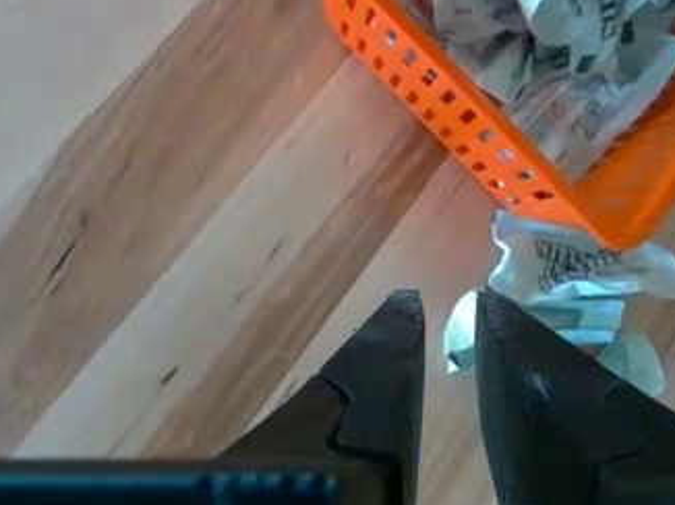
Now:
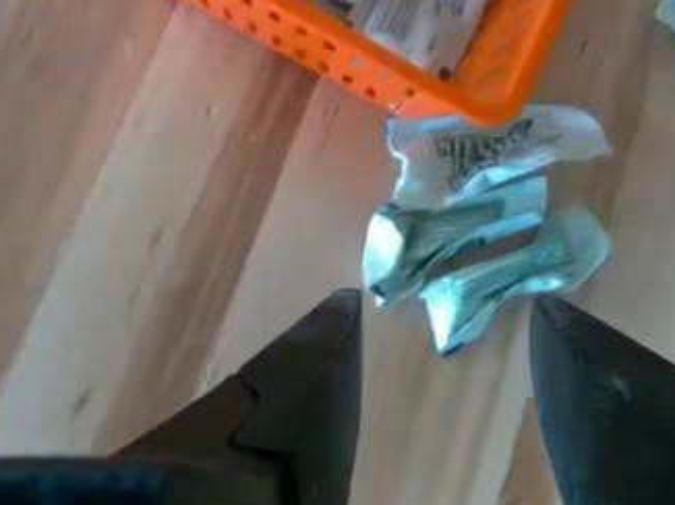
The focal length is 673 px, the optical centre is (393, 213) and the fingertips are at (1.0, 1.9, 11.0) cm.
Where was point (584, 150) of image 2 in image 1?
[668, 288]
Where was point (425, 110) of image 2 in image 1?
[545, 214]
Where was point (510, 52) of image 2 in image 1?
[640, 188]
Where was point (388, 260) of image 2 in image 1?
[469, 335]
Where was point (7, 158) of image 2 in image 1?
[172, 141]
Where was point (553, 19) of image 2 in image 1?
out of view
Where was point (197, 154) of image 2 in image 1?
[330, 188]
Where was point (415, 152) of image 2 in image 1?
[516, 246]
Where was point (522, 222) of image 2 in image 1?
[595, 337]
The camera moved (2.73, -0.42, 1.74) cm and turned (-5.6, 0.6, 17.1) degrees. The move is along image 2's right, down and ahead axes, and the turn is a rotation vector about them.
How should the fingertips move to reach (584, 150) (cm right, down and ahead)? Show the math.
Same point in image 1: (668, 288)
Lens distortion: small
With the camera's turn undone = (668, 288) rotated by (5.6, -0.6, -17.1) degrees = (660, 140)
Parallax in x = 660 − 584 = 76 px
Pixels from centre = 660 − 393 = 267 px
Depth = (focal length × move right − pixels from centre × move ahead) / parallax = (673 × 2.73 − 267 × 1.74) / 76 = (1837.29 − 464.58) / 76 = 1372.71 / 76 = 18.1 cm
Right of the camera = (x − centre x) × depth / focal length = (584 − 393) × 18.1 / 673 = 5.1 cm
Down from the camera = (y − centre y) × depth / focal length = (150 − 213) × 18.1 / 673 = -1.7 cm
From the fingertips = (right, down, depth) − fingertips = (5.1, -1.7, 18.1) − (1.0, 1.9, 11.0) = (4.1, -3.6, 7.1) cm
If I closed now, would that point be between the fingertips? no
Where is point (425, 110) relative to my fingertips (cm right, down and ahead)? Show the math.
Same point in image 1: (545, 214)
Lens distortion: small
With the camera's turn undone = (545, 214) rotated by (5.6, -0.6, -17.1) degrees = (523, 105)
Parallax in x = 523 − 425 = 98 px
Pixels from centre = 523 − 393 = 130 px
Depth = (focal length × move right − pixels from centre × move ahead) / parallax = (673 × 2.73 − 130 × 1.74) / 98 = (1837.29 − 226.2) / 98 = 1611.09 / 98 = 16.4 cm
Right of the camera = (x − centre x) × depth / focal length = (425 − 393) × 16.4 / 673 = 0.8 cm
Down from the camera = (y − centre y) × depth / focal length = (110 − 213) × 16.4 / 673 = -2.5 cm
From the fingertips = (right, down, depth) − fingertips = (0.8, -2.5, 16.4) − (1.0, 1.9, 11.0) = (-0.2, -4.4, 5.4) cm
If I closed now, would that point be between the fingertips? no
